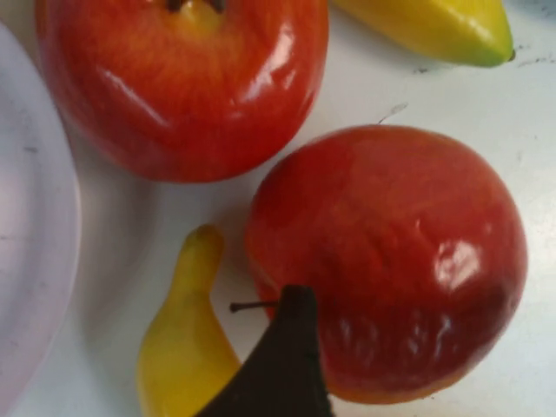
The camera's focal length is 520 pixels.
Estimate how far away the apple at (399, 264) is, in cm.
13.5
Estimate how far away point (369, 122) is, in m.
0.207
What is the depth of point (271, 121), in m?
0.133
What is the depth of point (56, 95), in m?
0.135
